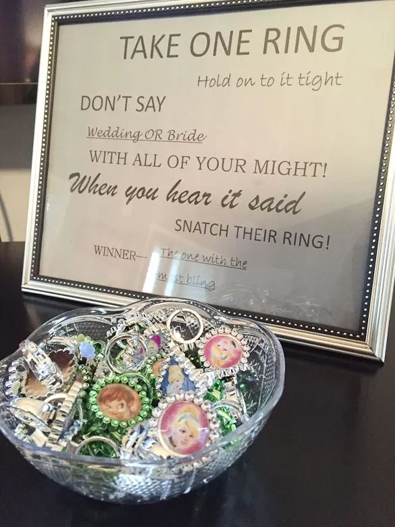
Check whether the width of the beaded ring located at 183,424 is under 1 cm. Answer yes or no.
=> No.
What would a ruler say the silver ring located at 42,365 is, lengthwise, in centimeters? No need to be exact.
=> Approximately 2 cm.
